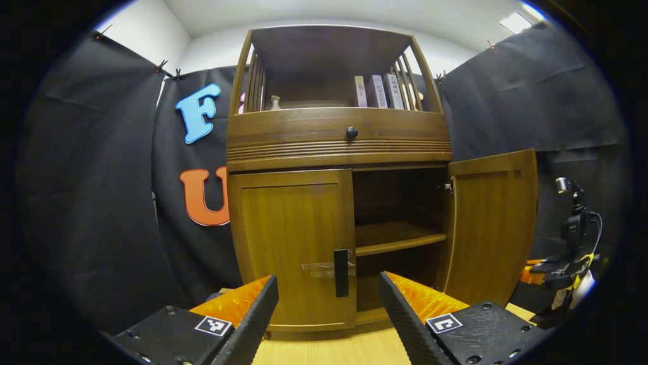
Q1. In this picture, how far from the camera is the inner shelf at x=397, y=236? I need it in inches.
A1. 20

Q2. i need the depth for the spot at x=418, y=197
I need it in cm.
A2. 61

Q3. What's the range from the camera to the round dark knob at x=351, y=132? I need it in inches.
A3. 16

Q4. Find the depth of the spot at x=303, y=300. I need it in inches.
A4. 16

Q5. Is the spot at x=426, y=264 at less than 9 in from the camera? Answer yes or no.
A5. No.

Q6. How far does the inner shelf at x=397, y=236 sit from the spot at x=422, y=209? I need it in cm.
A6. 16

